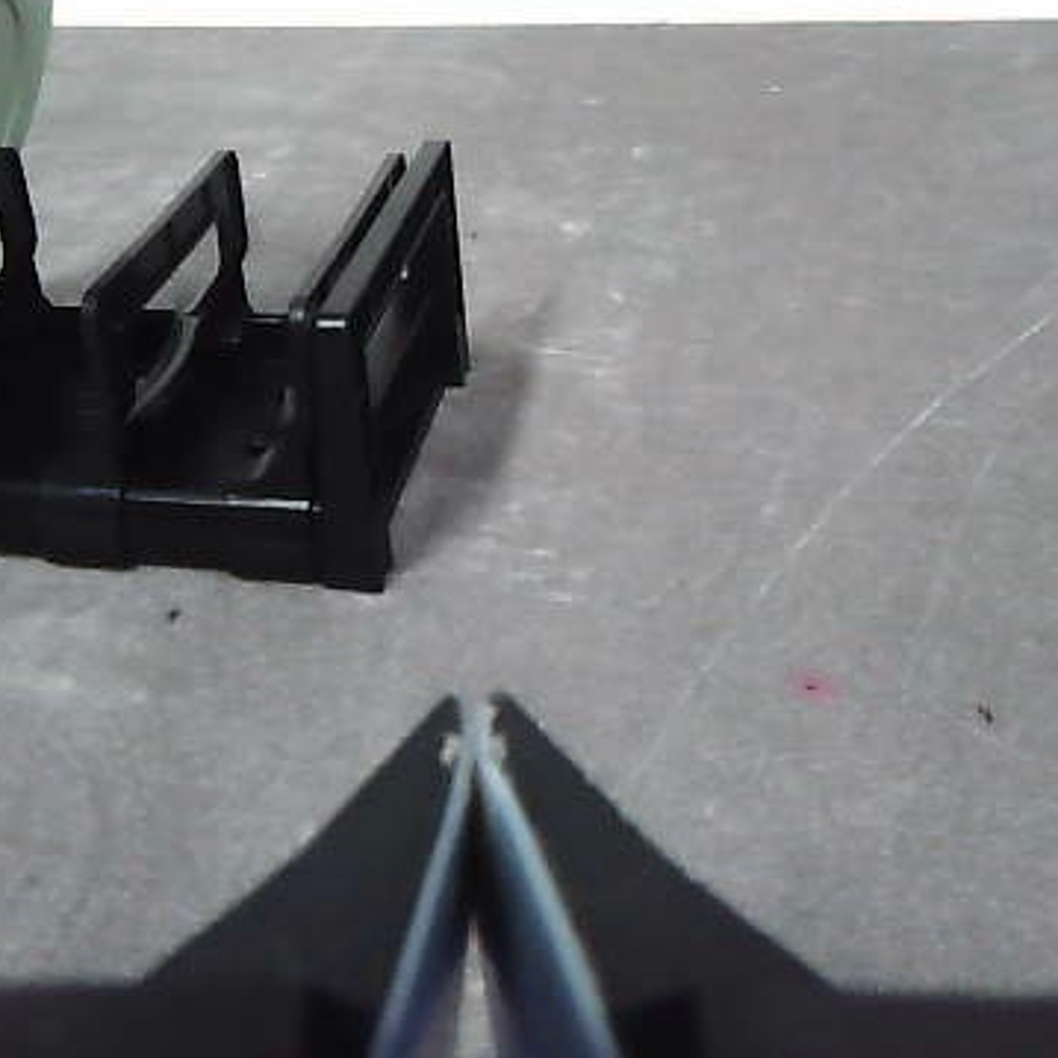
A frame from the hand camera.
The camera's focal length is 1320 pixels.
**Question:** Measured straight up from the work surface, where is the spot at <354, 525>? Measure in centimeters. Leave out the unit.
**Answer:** 1.8

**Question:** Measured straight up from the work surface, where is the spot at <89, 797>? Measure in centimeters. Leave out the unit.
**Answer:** 0.0

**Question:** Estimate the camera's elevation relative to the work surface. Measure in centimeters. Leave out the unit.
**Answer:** 21.6

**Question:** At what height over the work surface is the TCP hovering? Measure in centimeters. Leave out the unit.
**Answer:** 12.0

